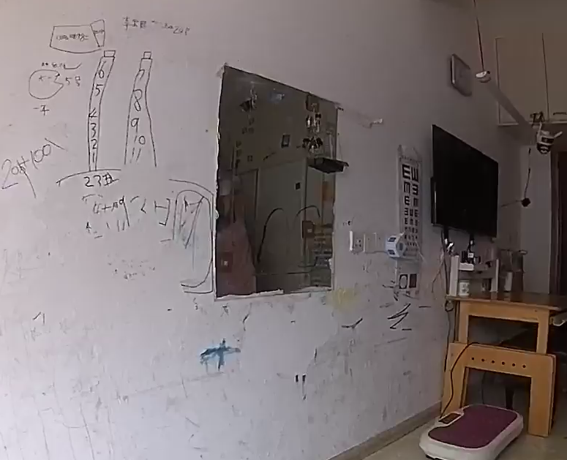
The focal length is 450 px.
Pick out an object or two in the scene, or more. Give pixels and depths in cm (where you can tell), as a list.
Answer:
- TV (463,181): 249.0 cm
- white wall (6,300): 94.2 cm
- mirror (275,185)
- wooden desk (508,331)

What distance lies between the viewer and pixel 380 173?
1980 mm

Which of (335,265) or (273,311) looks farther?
(335,265)

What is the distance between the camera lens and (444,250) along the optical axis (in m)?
2.383

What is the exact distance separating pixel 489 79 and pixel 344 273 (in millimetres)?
1287

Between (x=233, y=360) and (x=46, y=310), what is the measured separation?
63.5 cm

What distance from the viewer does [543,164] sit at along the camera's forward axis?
3.129 m

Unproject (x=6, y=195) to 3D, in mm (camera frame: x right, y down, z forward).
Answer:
(-683, -129, 961)

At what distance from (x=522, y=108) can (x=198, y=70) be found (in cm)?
259.1

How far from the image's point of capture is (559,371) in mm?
1999

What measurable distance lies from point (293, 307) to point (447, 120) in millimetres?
1540

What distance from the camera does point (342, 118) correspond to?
182.4 cm

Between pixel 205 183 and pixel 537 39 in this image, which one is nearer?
pixel 205 183

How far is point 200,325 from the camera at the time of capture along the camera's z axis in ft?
4.372

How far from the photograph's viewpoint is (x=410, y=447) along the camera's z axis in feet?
6.301

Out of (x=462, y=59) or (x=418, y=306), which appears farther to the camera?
(x=462, y=59)

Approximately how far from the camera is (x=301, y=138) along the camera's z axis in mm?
1655

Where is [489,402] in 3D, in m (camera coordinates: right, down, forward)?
(1.205, 0.989, 2.296)
